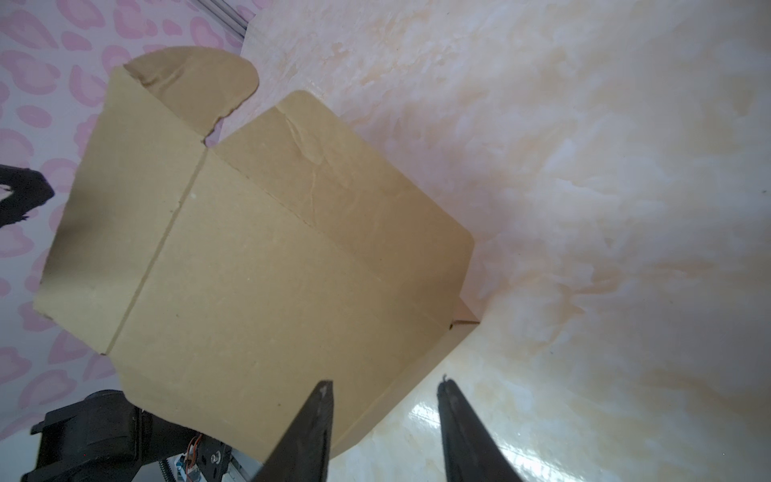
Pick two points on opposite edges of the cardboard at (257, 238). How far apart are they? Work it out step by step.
Actual size ≈ 20.8 cm
Endpoints: (124, 391), (352, 131)
Apparent size = √((352 − 124)² + (391 − 131)²) = 346 px
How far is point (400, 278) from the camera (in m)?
0.144
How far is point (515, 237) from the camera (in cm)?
19.1
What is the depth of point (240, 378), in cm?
16.1
